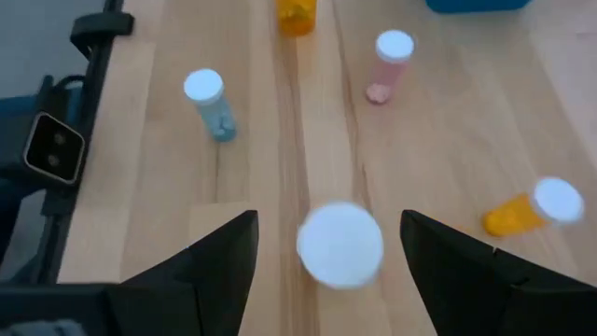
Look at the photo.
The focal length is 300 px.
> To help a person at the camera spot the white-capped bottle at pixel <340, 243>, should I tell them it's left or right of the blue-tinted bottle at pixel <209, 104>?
Right.
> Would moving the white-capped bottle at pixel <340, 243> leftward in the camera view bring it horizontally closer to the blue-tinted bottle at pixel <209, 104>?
Yes.
